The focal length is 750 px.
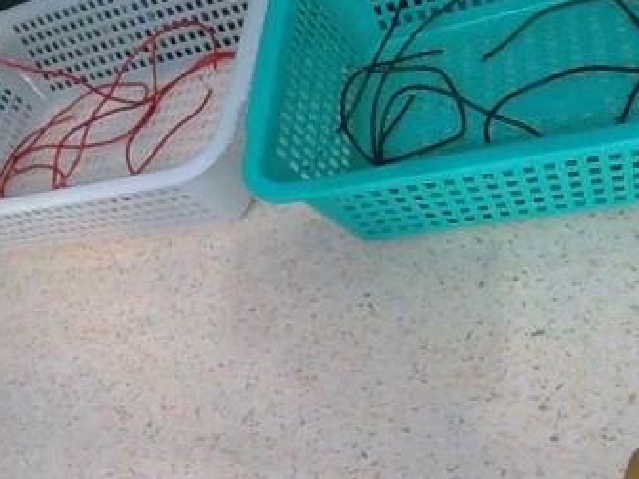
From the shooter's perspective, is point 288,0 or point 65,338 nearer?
point 288,0

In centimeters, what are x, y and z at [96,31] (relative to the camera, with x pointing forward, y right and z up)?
(67.9, -21.0, 19.6)

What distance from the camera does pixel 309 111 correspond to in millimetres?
520

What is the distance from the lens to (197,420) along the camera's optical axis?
19.20 inches

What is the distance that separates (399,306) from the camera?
48.1 centimetres

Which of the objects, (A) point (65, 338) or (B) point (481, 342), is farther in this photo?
(A) point (65, 338)

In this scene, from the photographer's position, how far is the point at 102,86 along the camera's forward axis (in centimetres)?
72.4

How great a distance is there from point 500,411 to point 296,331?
14.1 centimetres

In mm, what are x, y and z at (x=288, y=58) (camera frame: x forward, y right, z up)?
(516, -22, 126)

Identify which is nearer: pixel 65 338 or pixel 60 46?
pixel 65 338

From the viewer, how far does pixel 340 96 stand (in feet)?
1.86

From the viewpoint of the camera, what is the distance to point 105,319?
22.35 inches

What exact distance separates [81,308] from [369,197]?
0.892 feet

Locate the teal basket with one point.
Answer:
[538, 176]

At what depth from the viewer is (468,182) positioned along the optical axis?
1.394 feet

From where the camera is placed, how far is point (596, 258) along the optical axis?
0.45 metres

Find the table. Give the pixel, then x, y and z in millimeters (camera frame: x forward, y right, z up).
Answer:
[290, 378], at (480, -19, -88)

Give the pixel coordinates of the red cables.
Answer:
(90,111)

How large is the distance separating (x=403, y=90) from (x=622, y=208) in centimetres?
18.8

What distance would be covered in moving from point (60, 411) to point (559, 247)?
0.36 metres
